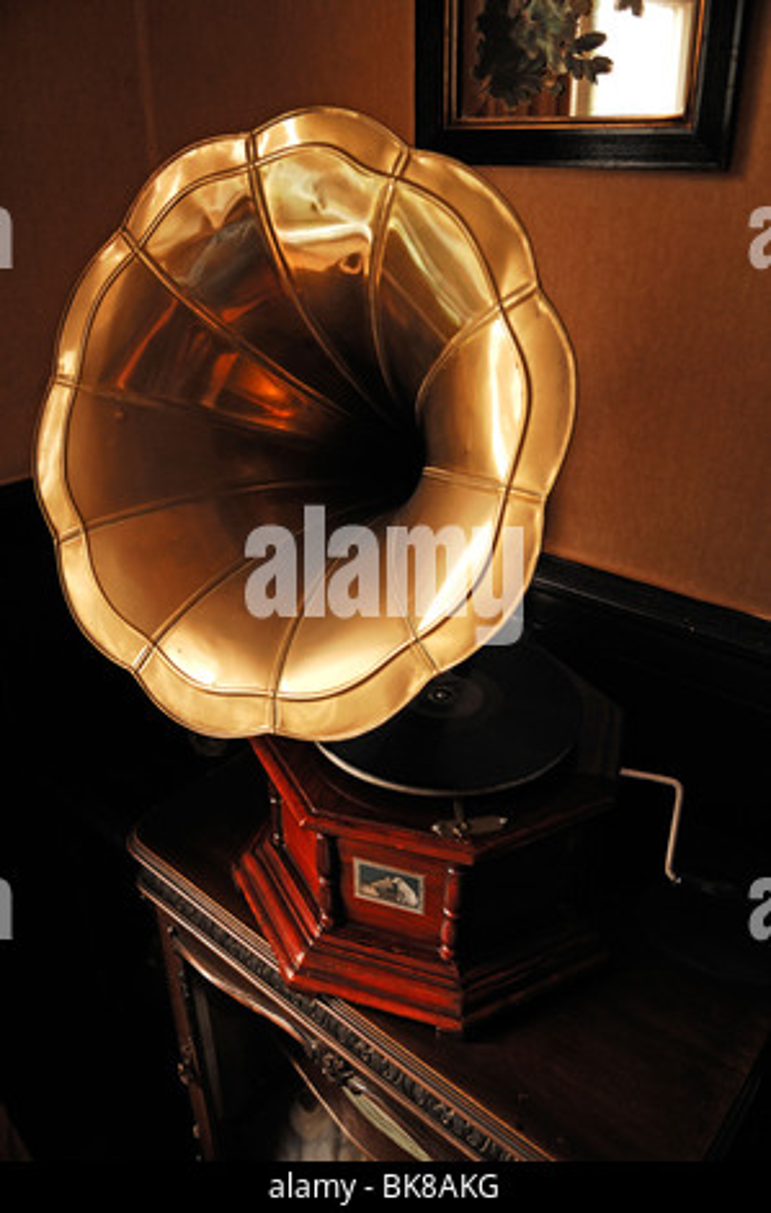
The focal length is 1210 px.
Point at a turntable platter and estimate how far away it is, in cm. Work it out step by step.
Position in the image: (473, 729)
Endpoints: (346, 770), (576, 690)
Span in the image = sqrt((576 - 346)^2 + (770 - 690)^2) = 244 px
Real span: about 21.8 cm
Depth = focal length * real span / span in the image = 1210 * 21.8 / 244 = 108.1 cm
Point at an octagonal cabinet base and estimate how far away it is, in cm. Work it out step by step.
Position in the image: (424, 889)
Endpoints: (235, 865), (589, 909)
Span in the image = sqrt((589 - 235)^2 + (909 - 865)^2) = 357 px
Real span: about 31.6 cm
Depth = focal length * real span / span in the image = 1210 * 31.6 / 357 = 107.1 cm
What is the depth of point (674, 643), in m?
1.253
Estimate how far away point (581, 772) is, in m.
1.070
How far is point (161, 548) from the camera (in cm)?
108.3
